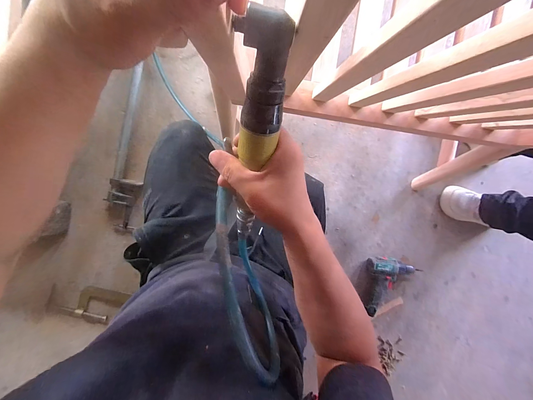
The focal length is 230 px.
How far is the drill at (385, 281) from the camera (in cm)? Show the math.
Edges: (369, 316), (418, 269)
Actual size ~ 23.4 cm
Size in pixels = sqrt((418 - 369)**2 + (316 - 269)**2) = 68 px
Depth = focal length * actual size / size in pixels = 230 * 23.4 / 68 = 79.1 cm
